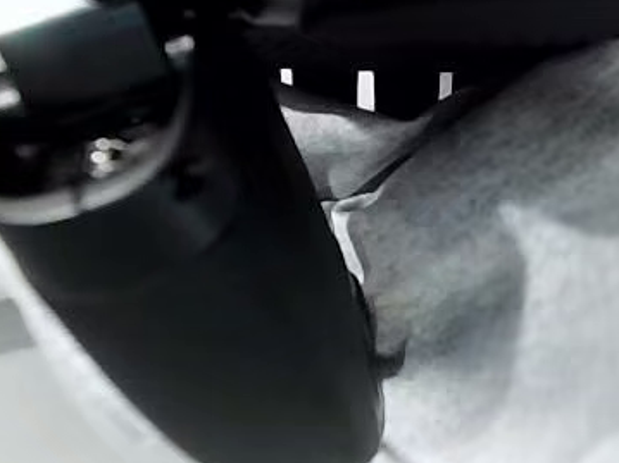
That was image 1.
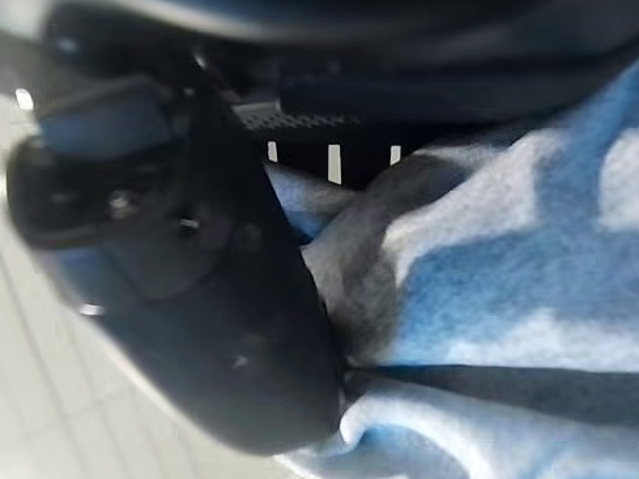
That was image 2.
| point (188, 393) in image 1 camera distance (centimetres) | 8.4 |
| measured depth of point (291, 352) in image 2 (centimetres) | 6.9 |
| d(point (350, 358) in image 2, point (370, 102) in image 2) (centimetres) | 4.7 |
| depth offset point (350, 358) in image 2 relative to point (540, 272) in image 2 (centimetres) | 2.0 |
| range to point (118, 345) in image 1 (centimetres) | 7.5 |
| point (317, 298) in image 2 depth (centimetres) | 7.4 |
